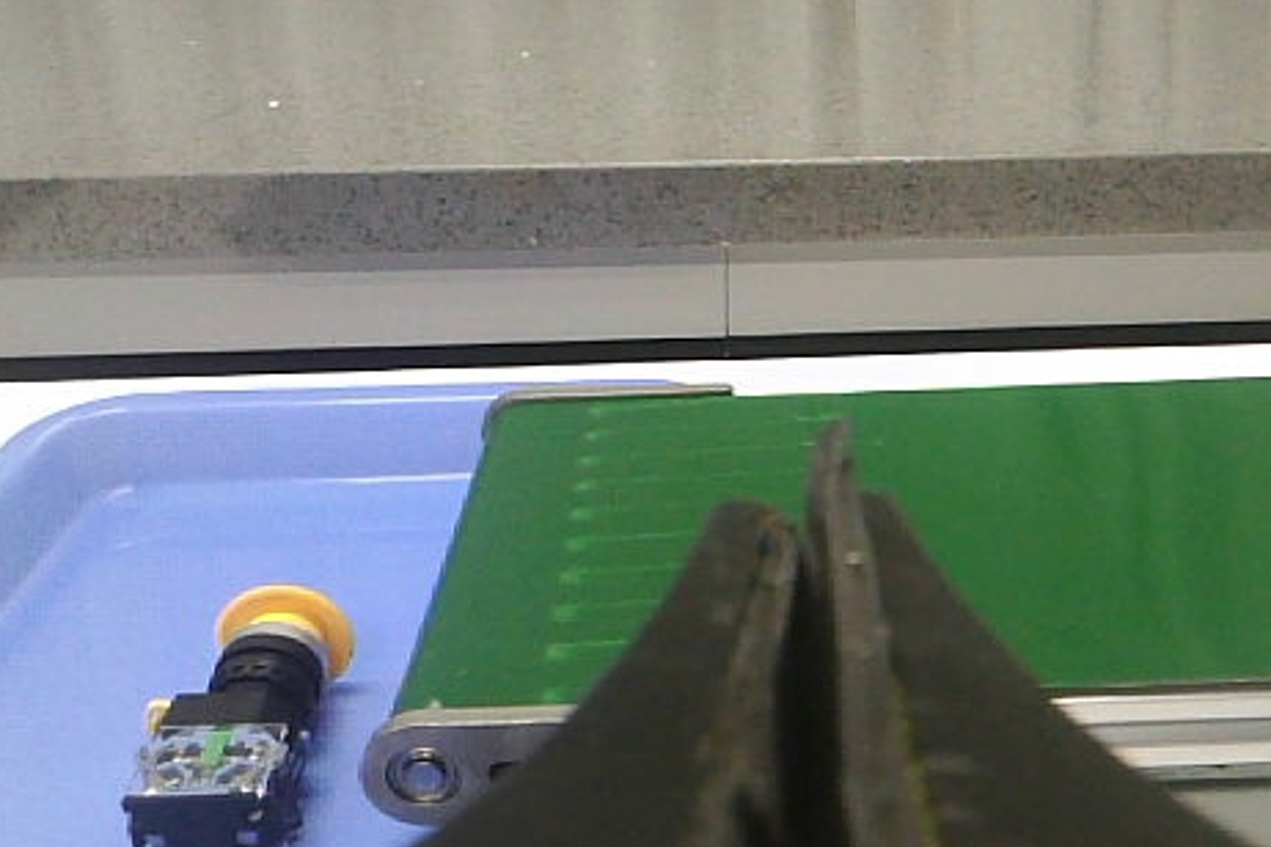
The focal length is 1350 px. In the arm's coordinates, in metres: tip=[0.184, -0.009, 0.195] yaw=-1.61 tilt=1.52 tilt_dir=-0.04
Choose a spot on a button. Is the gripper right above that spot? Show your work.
Button: pixel (243, 732)
Where the gripper would land: below the image
Error right in the image ≈ -0.134 m
Error up in the image ≈ 0.176 m
Image right, in the arm's axes = (cos(yaw), sin(yaw)) = (cos(-1.61), sin(-1.61)) = (-0.039, -0.999)
Image up, in the arm's axes = (-sin(yaw), cos(yaw)) = (0.999, -0.039)
Move = error right × image right + error up × image up = -0.134 × (-0.039, -0.999) + 0.176 × (0.999, -0.039) = (0.181, 0.127) m
Goal = tip + move = (0.184, -0.009) + (0.181, 0.127) = (0.365, 0.118) m
Distance to move = √(0.181² + 0.127²) = 0.221 m
Lined up (within 0.02 m)? 0.221 ≥ 0.02, so no
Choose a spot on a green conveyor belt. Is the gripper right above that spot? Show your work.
Green conveyor belt: pixel (1156, 504)
Where the gripper would land: below the image
Error right in the image ≈ 0.102 m
Error up in the image ≈ 0.218 m
Image right, in the arm's axes = (cos(yaw), sin(yaw)) = (cos(-1.61), sin(-1.61)) = (-0.039, -0.999)
Image up, in the arm's axes = (-sin(yaw), cos(yaw)) = (0.999, -0.039)
Move = error right × image right + error up × image up = 0.102 × (-0.039, -0.999) + 0.218 × (0.999, -0.039) = (0.214, -0.110) m
Goal = tip + move = (0.184, -0.009) + (0.214, -0.110) = (0.398, -0.119) m
Distance to move = √(0.214² + (-0.110)²) = 0.241 m
Lined up (within 0.02 m)? 0.241 ≥ 0.02, so no
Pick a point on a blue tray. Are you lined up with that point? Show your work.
Blue tray: pixel (56, 587)
Where the gripper would land: below the image
Error right in the image ≈ -0.236 m
Error up in the image ≈ 0.281 m
Image right, in the arm's axes = (cos(yaw), sin(yaw)) = (cos(-1.61), sin(-1.61)) = (-0.039, -0.999)
Image up, in the arm's axes = (-sin(yaw), cos(yaw)) = (0.999, -0.039)
Move = error right × image right + error up × image up = -0.236 × (-0.039, -0.999) + 0.281 × (0.999, -0.039) = (0.290, 0.225) m
Goal = tip + move = (0.184, -0.009) + (0.290, 0.225) = (0.474, 0.216) m
Distance to move = √(0.290² + 0.225²) = 0.367 m
Lined up (within 0.02 m)? 0.367 ≥ 0.02, so no
